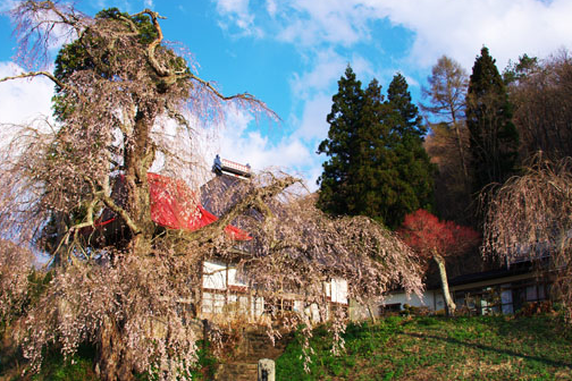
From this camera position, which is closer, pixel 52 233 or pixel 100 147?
pixel 100 147

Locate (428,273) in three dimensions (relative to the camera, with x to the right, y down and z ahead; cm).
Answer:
(867, 508, 3076)

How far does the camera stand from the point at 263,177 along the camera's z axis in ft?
39.8

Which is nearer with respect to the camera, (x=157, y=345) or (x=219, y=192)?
(x=157, y=345)

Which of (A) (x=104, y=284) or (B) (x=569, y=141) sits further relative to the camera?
(B) (x=569, y=141)

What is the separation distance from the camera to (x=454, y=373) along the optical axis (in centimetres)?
1337

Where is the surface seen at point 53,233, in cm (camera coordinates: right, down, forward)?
(-584, 107, 1268)

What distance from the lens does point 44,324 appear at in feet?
34.4

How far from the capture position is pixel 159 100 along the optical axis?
11.4 metres

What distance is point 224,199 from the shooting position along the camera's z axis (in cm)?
1257

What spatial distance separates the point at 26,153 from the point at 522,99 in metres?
34.4

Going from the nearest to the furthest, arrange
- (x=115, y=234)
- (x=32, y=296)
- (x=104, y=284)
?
(x=104, y=284), (x=32, y=296), (x=115, y=234)

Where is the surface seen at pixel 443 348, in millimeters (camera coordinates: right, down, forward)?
(4741, 4780, 15235)

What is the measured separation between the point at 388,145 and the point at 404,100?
10.0 meters

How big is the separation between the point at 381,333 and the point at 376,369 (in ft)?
8.67

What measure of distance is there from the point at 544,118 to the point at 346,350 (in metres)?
23.9

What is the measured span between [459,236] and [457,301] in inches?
137

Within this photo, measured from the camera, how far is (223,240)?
1221 cm

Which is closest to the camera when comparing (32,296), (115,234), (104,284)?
(104,284)

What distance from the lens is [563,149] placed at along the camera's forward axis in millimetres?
31157

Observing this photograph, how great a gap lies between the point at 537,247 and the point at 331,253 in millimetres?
7397

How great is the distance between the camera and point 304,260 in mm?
12022

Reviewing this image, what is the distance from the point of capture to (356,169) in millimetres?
28899
